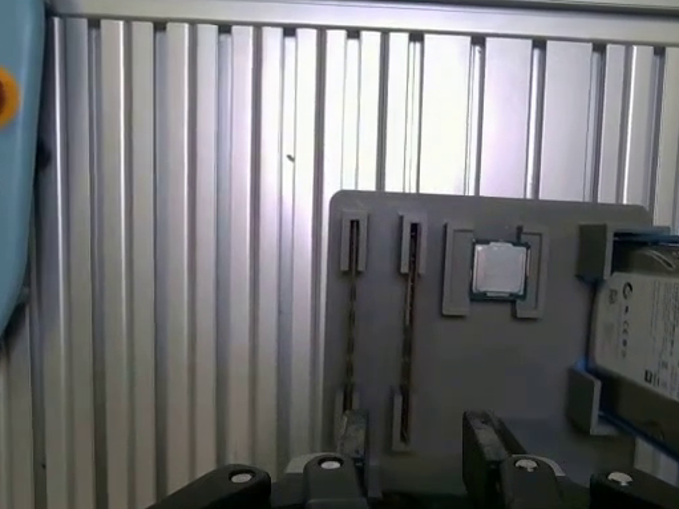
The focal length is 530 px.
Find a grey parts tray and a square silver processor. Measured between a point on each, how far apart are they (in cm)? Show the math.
Grey parts tray: at (500, 350), depth: about 34.1 cm
Square silver processor: at (500, 270), depth: about 32.5 cm
Offset across the image: about 5.1 cm
Depth offset = 34.1 - 32.5 = 1.6 cm
Distance = sqrt(offset across the image^2 + depth offset^2) = sqrt(5.1^2 + 1.6^2) = 5.3 cm
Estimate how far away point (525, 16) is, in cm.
32.9
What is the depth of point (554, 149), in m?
0.34
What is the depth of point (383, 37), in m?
0.33
